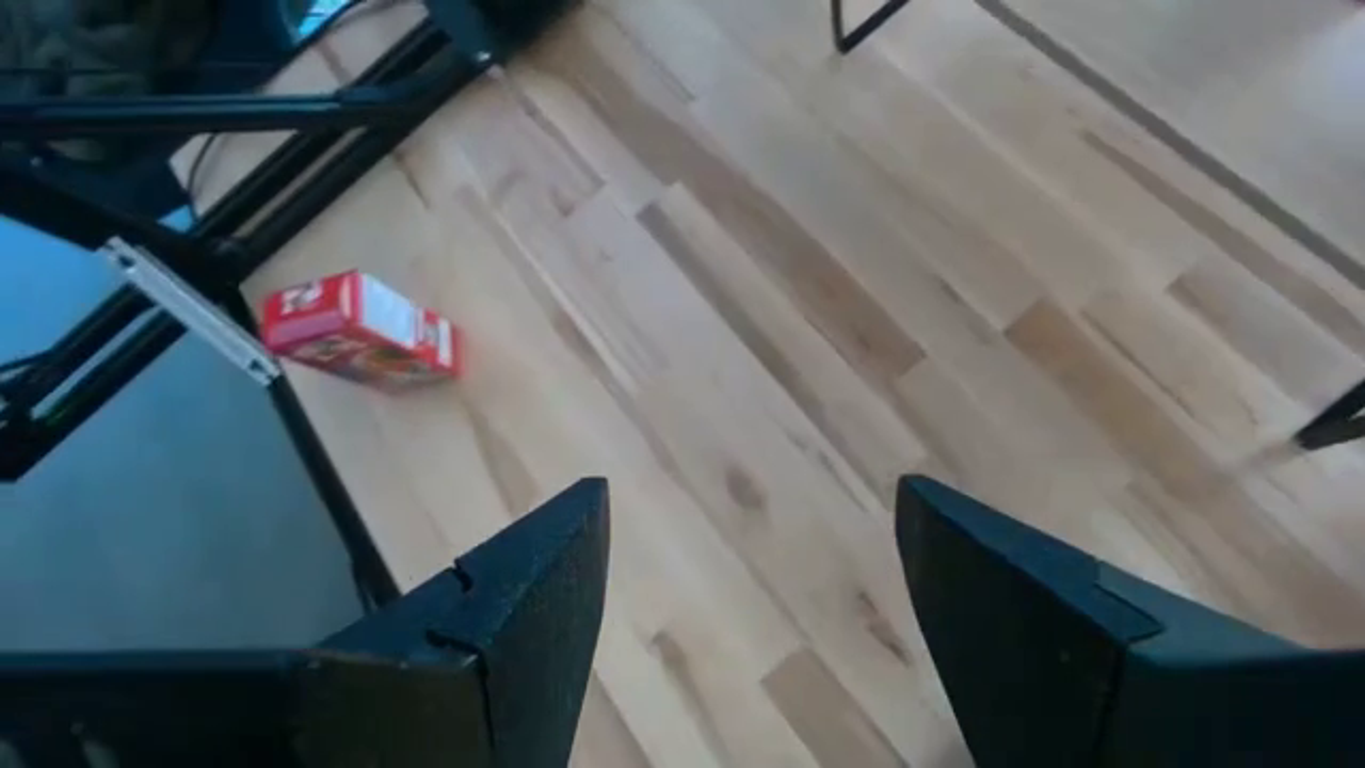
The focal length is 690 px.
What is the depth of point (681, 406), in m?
0.498
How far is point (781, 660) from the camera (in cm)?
43.9
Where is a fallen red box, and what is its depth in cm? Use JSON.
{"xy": [359, 331], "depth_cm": 44.9}
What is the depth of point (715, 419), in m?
0.488
